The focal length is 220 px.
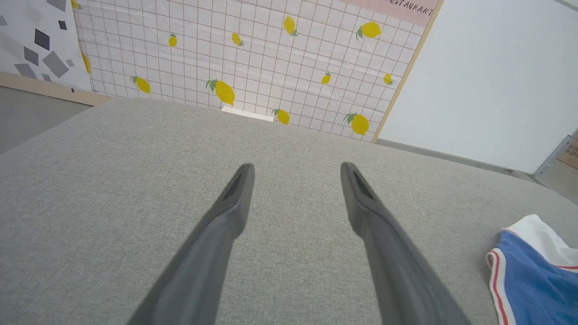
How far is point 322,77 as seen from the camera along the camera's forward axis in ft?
2.57

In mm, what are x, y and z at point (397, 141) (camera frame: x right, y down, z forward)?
(533, -62, 1075)

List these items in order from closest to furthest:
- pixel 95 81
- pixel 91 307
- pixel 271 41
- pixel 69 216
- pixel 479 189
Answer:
pixel 91 307 < pixel 69 216 < pixel 479 189 < pixel 271 41 < pixel 95 81

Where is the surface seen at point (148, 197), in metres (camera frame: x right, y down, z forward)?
(-0.137, 0.042, 0.216)

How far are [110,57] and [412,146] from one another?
131.7 cm

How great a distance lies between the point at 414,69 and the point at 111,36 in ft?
3.71

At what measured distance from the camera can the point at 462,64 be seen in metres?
0.87

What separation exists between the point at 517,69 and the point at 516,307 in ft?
3.64

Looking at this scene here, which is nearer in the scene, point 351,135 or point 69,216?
point 69,216

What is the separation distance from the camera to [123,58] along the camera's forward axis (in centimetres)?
77.4

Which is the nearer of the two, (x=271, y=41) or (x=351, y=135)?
(x=271, y=41)

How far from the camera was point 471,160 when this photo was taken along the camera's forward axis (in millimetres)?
1116

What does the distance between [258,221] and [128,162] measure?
0.17m

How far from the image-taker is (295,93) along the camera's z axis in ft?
2.69

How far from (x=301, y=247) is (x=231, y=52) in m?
0.73

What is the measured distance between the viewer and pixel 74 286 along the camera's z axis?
147 mm

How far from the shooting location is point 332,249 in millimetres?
207

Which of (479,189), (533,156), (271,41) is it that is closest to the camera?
(479,189)

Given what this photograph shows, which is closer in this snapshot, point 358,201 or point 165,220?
point 358,201

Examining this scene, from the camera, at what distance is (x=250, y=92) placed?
82.6 cm

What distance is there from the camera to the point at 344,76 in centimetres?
77.7

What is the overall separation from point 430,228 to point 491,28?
38.67 inches

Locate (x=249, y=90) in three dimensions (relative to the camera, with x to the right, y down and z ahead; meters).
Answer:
(-0.140, -0.240, 0.821)
